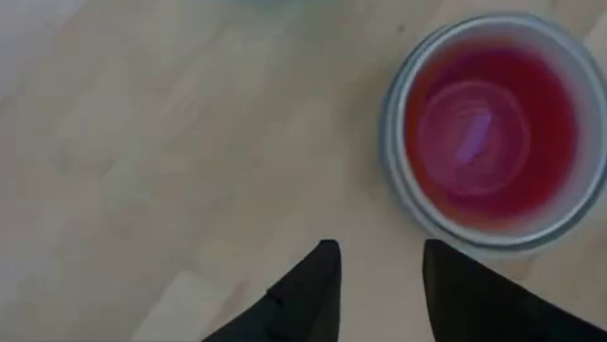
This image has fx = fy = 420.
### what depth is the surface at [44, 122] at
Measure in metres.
approximately 0.32 m

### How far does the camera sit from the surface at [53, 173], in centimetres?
approximately 32 cm

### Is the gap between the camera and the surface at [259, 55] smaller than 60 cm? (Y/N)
Y

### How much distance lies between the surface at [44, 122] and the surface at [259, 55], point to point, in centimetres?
approximately 16 cm

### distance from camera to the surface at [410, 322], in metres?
approximately 0.35 m

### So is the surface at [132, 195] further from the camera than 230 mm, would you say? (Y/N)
Y

